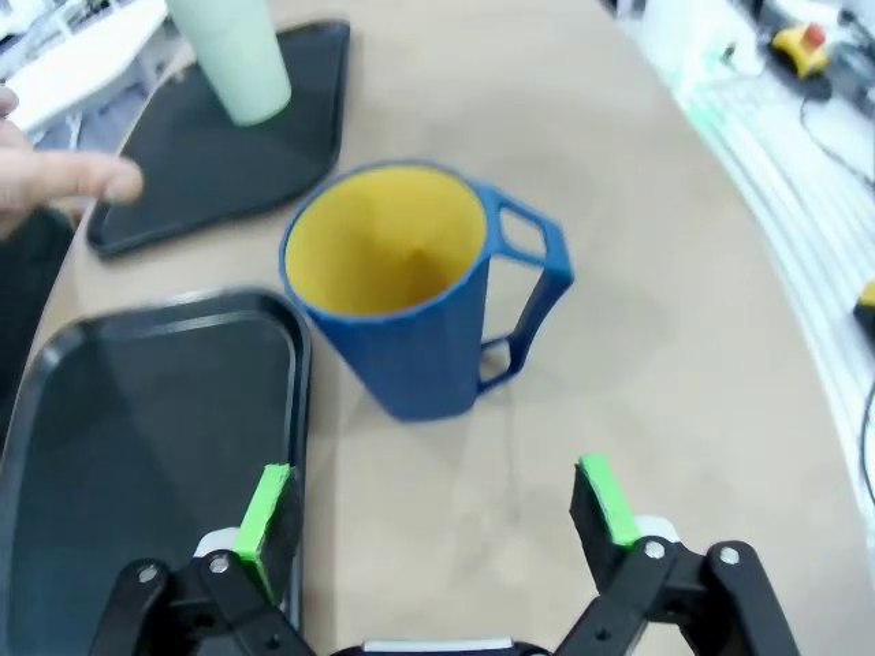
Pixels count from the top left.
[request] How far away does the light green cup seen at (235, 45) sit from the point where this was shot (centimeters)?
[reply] 35.0 centimetres
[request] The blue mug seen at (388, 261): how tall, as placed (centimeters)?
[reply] 11.6 centimetres
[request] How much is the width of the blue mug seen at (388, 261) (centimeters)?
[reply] 8.5 centimetres
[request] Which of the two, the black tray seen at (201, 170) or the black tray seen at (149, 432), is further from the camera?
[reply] The black tray seen at (201, 170)
